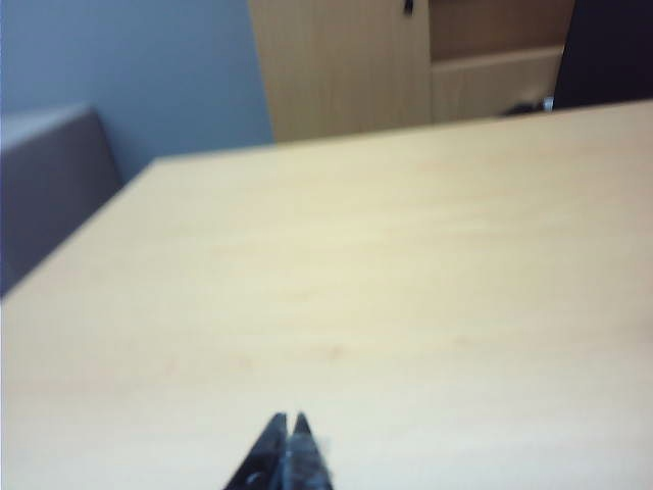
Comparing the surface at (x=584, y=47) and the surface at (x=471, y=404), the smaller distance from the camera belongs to the surface at (x=471, y=404).
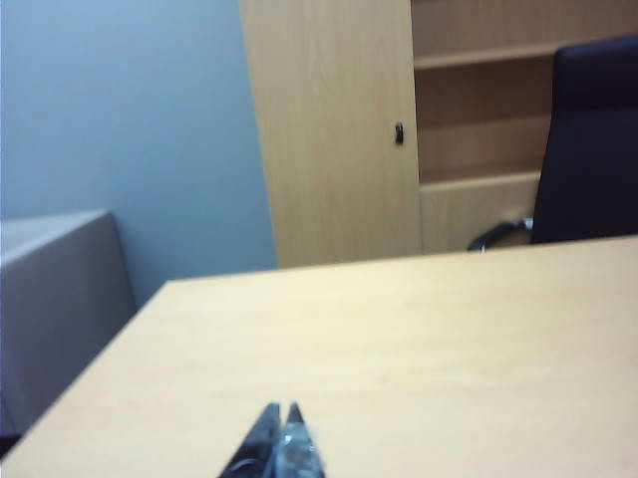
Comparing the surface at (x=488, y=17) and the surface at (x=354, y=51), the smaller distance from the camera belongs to the surface at (x=354, y=51).
